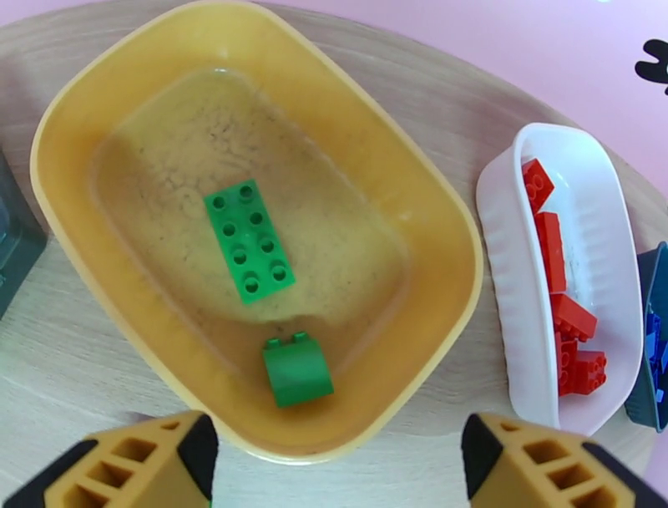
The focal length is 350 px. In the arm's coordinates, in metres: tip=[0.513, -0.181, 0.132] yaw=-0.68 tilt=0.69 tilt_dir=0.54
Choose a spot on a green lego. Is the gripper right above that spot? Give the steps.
Green lego: pixel (255, 258)
Where the gripper would land: (293, 381)
Gap right in the image ≈ -0.020 m
Gap up in the image ≈ 0.065 m
Image right, in the arm's axes = (cos(yaw), sin(yaw)) = (cos(-0.68), sin(-0.68)) = (0.778, -0.629)
Image up, in the arm's axes = (-sin(yaw), cos(yaw)) = (0.629, 0.778)
Move = gap right × image right + gap up × image up = -0.020 × (0.778, -0.629) + 0.065 × (0.629, 0.778) = (0.025, 0.063) m
Target = tip + move = (0.513, -0.181) + (0.025, 0.063) = (0.538, -0.118) m
Distance to move = √(0.025² + 0.063²) = 0.068 m
Lined up (within 0.02 m)? 0.068 ≥ 0.02, so no
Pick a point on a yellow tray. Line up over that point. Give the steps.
Yellow tray: pixel (214, 98)
Where the gripper would land: (293, 381)
Gap right in the image ≈ -0.057 m
Gap up in the image ≈ 0.176 m
Image right, in the arm's axes = (cos(yaw), sin(yaw)) = (cos(-0.68), sin(-0.68)) = (0.778, -0.629)
Image up, in the arm's axes = (-sin(yaw), cos(yaw)) = (0.629, 0.778)
Move = gap right × image right + gap up × image up = -0.057 × (0.778, -0.629) + 0.176 × (0.629, 0.778) = (0.066, 0.173) m
Target = tip + move = (0.513, -0.181) + (0.066, 0.173) = (0.579, -0.008) m
Distance to move = √(0.066² + 0.173²) = 0.185 m
Lined up to begin with (within 0.02 m)? 0.185 ≥ 0.02, so no
